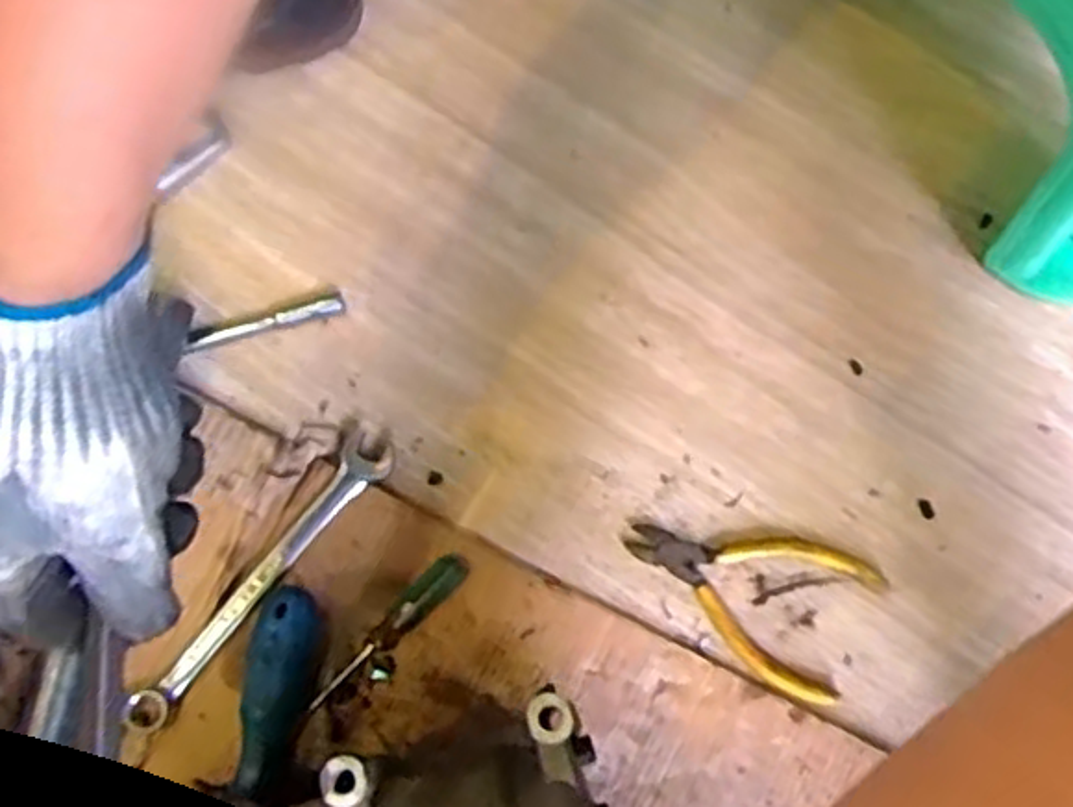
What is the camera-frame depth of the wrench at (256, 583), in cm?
51.3
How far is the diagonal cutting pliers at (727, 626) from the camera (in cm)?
51.2
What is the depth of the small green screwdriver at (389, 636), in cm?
50.6
